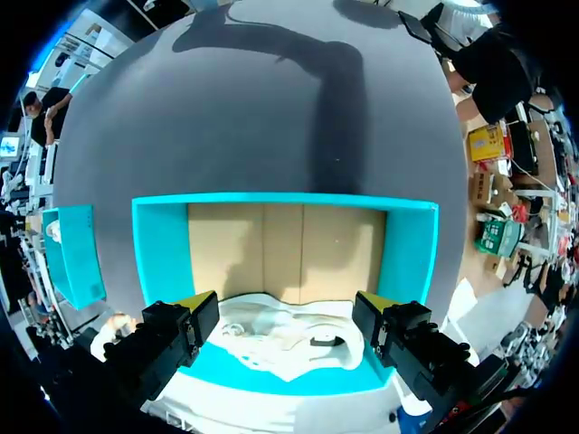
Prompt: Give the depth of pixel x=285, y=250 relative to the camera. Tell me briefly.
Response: I'd estimate 0.318 m.

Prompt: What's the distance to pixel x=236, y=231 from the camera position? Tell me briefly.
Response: Depth: 0.320 m.

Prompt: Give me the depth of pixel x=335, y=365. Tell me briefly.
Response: It's 0.229 m away.

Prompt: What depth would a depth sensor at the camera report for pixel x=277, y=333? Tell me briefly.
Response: I'd say 0.247 m.

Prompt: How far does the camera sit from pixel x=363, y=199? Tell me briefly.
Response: 0.171 m.

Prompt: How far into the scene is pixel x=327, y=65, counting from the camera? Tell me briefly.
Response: I'd say 0.282 m.

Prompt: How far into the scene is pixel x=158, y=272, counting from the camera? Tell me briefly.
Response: It's 0.234 m away.

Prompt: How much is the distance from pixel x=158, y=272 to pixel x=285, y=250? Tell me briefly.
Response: Close to 0.210 m.

